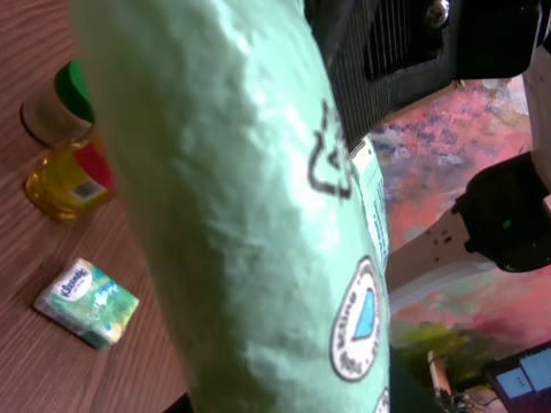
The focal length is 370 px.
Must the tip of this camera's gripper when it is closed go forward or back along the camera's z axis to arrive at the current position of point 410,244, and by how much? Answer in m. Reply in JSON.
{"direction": "forward", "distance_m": 0.292}

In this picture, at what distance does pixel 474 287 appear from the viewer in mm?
1171

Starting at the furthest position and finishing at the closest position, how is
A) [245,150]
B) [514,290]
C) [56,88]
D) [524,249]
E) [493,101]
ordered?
[514,290], [493,101], [56,88], [524,249], [245,150]

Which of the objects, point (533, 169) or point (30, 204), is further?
point (30, 204)

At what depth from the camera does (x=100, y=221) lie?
0.43 m

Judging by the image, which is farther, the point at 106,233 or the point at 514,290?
the point at 514,290

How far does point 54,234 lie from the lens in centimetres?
38.2

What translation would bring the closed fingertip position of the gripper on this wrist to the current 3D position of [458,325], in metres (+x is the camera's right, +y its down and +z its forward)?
(0.655, 0.397, 1.193)

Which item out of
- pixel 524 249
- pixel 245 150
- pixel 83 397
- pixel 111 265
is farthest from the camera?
pixel 111 265

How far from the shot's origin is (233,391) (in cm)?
5.3

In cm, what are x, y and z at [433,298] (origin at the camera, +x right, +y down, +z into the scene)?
(54.3, 31.8, 123.4)

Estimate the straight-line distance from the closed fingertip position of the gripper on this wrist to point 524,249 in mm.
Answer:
290

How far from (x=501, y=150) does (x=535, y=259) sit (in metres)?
0.68

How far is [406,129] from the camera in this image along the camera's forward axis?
0.90 m

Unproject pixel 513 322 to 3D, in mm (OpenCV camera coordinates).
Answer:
(837, 411, 1229)

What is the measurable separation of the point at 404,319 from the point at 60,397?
1.21 metres

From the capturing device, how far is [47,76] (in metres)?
0.45

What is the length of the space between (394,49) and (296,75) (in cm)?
5.1

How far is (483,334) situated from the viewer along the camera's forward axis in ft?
4.24

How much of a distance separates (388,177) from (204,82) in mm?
999

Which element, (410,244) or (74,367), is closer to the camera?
(74,367)

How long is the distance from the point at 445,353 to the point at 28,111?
150.1cm

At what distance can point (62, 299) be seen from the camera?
33.7 centimetres

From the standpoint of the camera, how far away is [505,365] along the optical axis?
1247 millimetres

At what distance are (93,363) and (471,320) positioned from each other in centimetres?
127.7

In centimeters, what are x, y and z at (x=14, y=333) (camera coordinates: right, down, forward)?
(-21.0, 10.3, 32.1)

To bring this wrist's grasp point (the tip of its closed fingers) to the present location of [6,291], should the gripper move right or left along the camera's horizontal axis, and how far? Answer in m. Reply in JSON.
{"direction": "left", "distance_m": 0.230}
